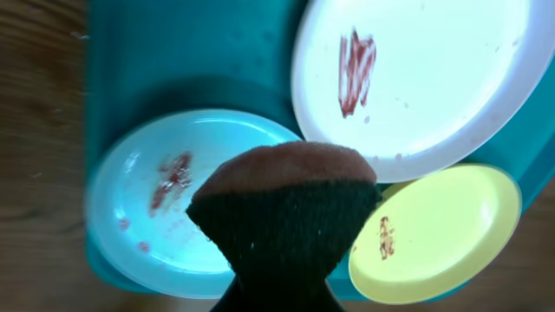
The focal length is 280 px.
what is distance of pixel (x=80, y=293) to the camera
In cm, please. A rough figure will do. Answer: about 27 cm
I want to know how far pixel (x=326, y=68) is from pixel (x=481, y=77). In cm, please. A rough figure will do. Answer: about 12 cm
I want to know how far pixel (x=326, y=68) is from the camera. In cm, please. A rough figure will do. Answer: about 20 cm
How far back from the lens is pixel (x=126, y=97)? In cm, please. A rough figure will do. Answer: about 19 cm
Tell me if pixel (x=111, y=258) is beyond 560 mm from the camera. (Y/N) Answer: N
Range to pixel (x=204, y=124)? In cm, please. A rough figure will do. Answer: about 20 cm
